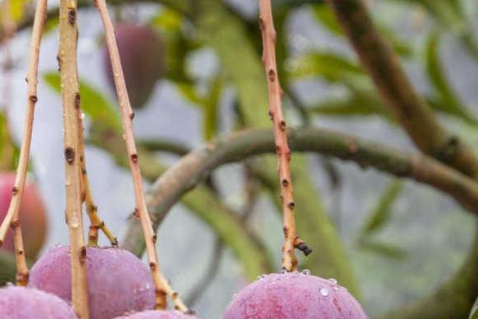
Q1. Range to the thin brown stem at (6,81)?
a) 0.46 m b) 0.27 m c) 0.80 m d) 1.39 m
A1. d) 1.39 m

